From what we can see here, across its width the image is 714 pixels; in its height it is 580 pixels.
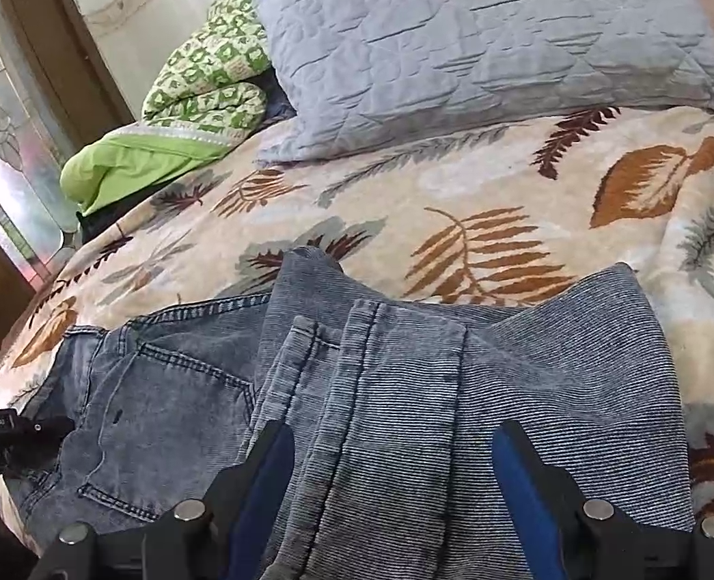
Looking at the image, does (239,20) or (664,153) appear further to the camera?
(239,20)

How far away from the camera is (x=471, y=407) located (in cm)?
17.0

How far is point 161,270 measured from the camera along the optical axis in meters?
0.47

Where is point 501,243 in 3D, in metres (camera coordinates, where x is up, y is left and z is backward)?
(0.035, -0.107, -0.298)

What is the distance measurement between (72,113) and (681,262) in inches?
55.36

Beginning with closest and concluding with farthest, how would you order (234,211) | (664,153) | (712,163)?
(712,163)
(664,153)
(234,211)

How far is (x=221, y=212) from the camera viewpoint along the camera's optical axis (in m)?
0.53

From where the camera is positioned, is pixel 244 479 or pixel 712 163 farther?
pixel 712 163

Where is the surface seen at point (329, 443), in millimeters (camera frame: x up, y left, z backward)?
(-71, 13, -186)

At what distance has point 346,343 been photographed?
22.0 centimetres

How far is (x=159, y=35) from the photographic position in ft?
3.31

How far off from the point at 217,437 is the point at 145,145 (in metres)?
0.61

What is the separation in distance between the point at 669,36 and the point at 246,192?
0.57 meters

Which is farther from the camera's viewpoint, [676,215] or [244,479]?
[676,215]

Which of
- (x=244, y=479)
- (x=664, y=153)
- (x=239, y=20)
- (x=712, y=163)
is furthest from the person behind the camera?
(x=239, y=20)

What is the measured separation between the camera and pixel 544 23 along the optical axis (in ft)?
1.21

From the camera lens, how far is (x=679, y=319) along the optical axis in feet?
0.50

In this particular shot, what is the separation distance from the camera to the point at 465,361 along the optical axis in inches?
7.51

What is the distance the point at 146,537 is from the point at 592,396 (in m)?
0.16

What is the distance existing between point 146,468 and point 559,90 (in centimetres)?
51.4

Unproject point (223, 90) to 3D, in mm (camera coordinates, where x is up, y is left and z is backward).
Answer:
(359, 245, -669)

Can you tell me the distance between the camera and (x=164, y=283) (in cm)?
43.6

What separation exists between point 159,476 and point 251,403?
0.07m
